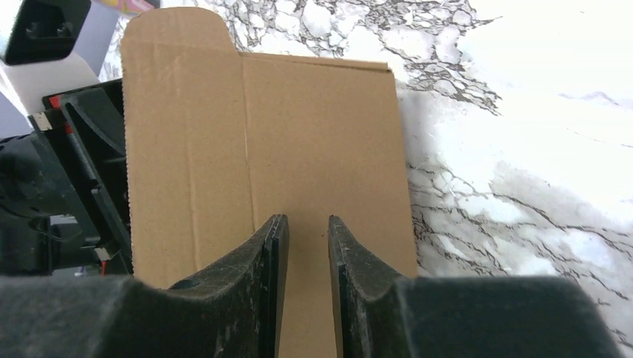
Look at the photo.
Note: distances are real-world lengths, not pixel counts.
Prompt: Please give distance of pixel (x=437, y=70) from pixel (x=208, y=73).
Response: approx. 14.3cm

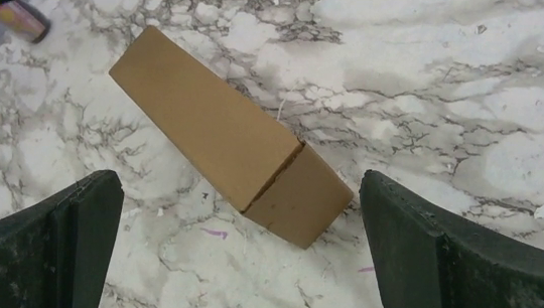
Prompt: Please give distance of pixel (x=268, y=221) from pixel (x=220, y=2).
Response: approx. 28.0cm

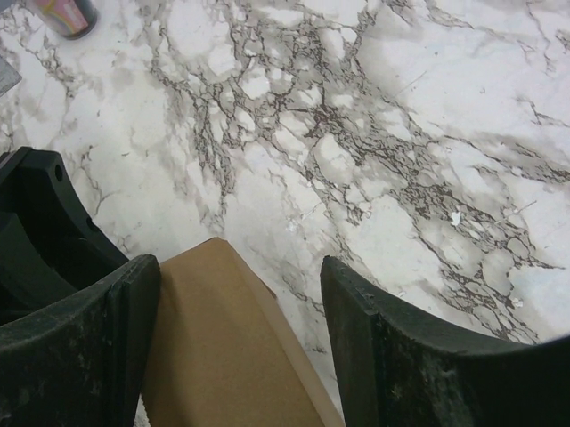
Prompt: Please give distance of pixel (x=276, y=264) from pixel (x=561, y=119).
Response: approx. 19.7cm

